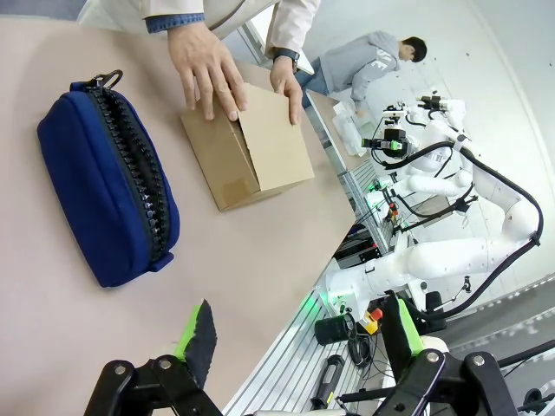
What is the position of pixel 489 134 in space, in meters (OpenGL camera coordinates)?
(2.211, 0.816, -2.698)

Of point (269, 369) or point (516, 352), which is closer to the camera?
point (269, 369)

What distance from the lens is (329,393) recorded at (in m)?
0.747

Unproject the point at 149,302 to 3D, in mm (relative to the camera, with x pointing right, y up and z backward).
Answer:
(-149, -103, -334)

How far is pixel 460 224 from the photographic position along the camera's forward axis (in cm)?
312.9

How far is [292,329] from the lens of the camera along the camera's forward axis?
790 millimetres

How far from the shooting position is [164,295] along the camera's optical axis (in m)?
0.354

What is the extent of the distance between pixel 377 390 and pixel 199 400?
672mm

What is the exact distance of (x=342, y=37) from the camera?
2920 mm

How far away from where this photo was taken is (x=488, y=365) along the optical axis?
7.8 centimetres

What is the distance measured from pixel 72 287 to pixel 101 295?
3.5 cm

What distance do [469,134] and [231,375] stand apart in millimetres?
3330

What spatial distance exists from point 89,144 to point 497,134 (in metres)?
3.541

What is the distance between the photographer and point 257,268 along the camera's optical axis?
53.0 centimetres

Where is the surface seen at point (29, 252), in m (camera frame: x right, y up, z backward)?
(-0.238, -0.038, -0.232)

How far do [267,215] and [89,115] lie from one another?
428mm

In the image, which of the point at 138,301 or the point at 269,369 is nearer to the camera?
the point at 138,301

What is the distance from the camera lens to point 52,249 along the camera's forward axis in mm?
255

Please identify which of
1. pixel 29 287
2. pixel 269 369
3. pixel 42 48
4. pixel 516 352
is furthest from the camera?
pixel 516 352

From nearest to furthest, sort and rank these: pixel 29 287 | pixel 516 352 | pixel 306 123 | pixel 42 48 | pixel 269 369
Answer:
pixel 29 287 → pixel 42 48 → pixel 269 369 → pixel 306 123 → pixel 516 352

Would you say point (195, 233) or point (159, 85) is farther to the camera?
point (159, 85)

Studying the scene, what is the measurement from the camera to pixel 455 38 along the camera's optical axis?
252.1 centimetres

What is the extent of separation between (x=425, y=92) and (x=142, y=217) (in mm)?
3321
